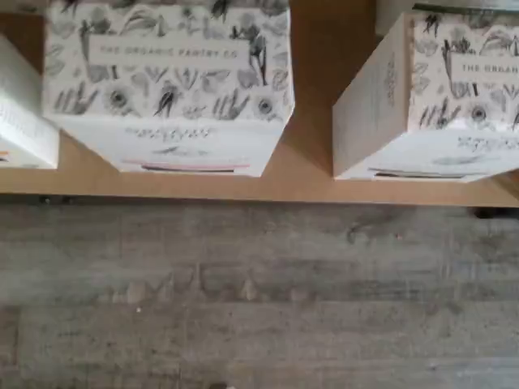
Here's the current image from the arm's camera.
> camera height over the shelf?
42.0 centimeters
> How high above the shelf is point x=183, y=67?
18.4 centimeters
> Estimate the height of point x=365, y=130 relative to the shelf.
10.8 centimeters
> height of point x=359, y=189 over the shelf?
0.0 centimeters
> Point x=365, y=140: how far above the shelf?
10.7 centimeters
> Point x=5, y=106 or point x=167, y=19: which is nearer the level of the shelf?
Point x=5, y=106
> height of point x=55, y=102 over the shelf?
18.1 centimeters
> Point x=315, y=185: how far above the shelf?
0.0 centimeters
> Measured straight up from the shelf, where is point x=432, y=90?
18.5 centimeters
